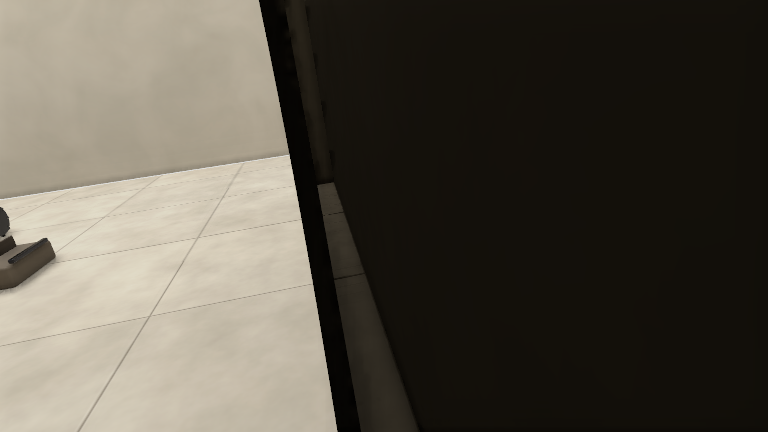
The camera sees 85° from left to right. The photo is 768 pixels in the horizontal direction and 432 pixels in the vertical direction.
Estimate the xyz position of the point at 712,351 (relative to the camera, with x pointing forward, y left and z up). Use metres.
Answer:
(0.081, -0.064, -0.026)

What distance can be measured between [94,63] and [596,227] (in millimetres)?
2639

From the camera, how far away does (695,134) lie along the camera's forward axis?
77mm

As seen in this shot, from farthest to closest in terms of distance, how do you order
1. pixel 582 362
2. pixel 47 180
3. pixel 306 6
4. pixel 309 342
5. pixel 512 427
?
1. pixel 47 180
2. pixel 306 6
3. pixel 309 342
4. pixel 512 427
5. pixel 582 362

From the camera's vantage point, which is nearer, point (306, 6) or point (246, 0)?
point (306, 6)

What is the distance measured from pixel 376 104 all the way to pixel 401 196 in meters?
0.10

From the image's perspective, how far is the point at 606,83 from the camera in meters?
0.10

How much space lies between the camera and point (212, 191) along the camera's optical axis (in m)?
1.82

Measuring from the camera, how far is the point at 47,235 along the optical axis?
1490 mm

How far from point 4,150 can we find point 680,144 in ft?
9.58

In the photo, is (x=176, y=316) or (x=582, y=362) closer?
(x=582, y=362)

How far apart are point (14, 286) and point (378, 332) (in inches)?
39.75

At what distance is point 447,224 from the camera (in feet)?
0.79

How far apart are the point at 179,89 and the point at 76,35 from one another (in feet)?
1.67

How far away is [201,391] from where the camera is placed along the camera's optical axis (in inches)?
24.59

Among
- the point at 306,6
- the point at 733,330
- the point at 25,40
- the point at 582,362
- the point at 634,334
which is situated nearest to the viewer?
the point at 733,330

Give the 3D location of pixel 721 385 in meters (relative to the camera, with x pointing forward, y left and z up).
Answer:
(0.081, -0.065, -0.033)

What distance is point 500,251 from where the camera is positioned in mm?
173

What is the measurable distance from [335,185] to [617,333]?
157.4 cm

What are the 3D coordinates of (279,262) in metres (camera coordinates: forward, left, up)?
(1.029, 0.257, -0.114)

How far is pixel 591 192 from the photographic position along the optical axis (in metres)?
0.11

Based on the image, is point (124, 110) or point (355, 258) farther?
point (124, 110)

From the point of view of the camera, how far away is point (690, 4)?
7.3 centimetres
